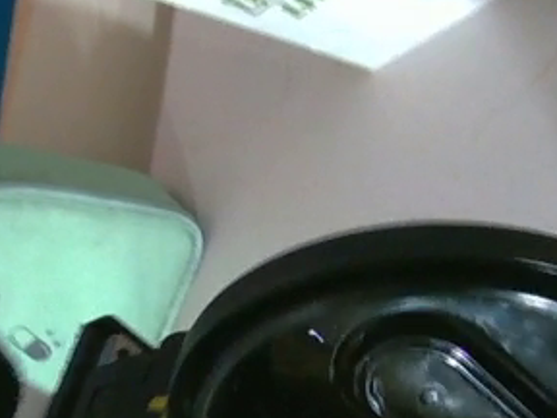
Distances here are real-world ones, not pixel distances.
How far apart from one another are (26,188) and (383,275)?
1.491 ft

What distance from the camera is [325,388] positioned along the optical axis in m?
0.129

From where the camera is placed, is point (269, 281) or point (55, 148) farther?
point (55, 148)

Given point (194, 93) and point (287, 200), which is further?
point (194, 93)

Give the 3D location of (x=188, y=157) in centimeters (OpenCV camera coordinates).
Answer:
(-8.0, -4.5, 67.1)

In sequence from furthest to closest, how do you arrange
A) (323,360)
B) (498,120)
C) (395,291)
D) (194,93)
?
(194,93), (498,120), (323,360), (395,291)

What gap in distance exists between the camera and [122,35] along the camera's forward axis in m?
0.774

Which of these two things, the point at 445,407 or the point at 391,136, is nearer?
the point at 445,407

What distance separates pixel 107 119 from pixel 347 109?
331 mm

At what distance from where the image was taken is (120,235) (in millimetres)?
567

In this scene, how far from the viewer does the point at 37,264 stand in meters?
0.538

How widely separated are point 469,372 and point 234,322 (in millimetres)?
38

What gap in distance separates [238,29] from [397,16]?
22.1 centimetres

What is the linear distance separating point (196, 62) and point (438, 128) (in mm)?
289

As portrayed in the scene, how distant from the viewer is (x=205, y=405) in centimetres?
12.3

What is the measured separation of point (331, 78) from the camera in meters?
0.539

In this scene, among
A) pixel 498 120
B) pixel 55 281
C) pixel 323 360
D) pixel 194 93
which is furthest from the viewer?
pixel 194 93

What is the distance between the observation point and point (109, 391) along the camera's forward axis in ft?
0.571

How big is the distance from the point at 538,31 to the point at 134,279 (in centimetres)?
33.8

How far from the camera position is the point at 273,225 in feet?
1.857

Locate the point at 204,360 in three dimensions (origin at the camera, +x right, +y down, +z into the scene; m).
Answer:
(-0.012, 0.024, 0.117)

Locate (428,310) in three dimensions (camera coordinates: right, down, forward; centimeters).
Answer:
(2.1, 1.4, 10.8)

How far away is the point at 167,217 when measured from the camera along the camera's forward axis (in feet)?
1.931
